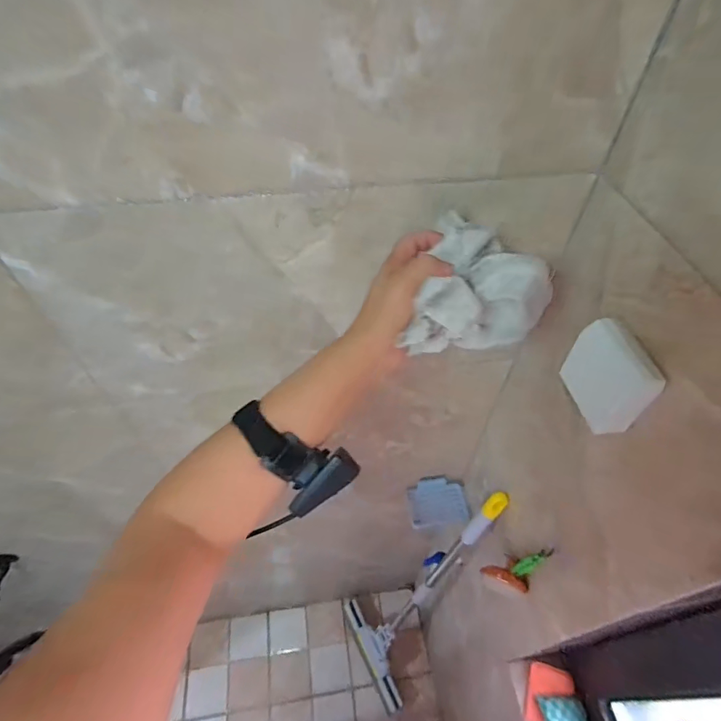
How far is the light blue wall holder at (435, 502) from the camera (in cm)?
97.0
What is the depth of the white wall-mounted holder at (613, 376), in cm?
43.5
